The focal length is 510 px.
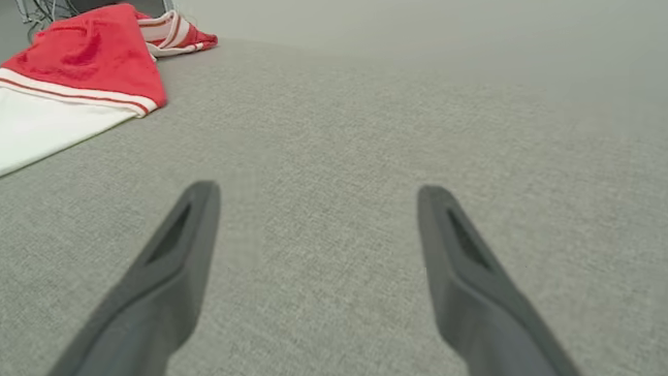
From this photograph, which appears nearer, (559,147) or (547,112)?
(559,147)

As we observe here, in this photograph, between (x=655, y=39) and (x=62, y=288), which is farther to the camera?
(x=655, y=39)

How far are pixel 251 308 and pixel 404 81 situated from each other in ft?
0.809

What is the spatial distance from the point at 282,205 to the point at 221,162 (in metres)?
0.064

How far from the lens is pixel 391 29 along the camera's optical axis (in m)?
0.752

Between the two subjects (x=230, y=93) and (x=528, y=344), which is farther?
(x=230, y=93)

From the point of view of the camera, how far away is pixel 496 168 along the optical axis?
10.71 inches

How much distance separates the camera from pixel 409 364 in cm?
18.4

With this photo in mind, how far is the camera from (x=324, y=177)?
0.925 ft

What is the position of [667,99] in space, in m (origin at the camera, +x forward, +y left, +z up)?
(0.570, -0.378, 0.101)

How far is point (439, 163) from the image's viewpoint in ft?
0.926

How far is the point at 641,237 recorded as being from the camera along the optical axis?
0.722 ft

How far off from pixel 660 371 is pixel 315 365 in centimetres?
11.8

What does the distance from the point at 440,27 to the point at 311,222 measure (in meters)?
0.534

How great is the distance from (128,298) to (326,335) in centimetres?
13.1

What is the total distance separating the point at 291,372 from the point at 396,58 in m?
0.654

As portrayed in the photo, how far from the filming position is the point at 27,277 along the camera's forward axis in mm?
250

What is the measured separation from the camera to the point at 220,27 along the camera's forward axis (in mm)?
993

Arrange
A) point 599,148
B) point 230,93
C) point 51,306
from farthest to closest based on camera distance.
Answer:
point 230,93
point 599,148
point 51,306

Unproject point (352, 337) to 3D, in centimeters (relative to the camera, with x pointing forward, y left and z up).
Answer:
(19.6, -0.7, -5.7)

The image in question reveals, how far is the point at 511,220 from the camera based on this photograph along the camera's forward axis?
23.7cm

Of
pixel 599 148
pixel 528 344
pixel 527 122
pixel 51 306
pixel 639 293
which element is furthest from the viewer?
pixel 527 122

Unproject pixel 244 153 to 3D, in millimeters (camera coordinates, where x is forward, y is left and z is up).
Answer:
(313, 56, 22)
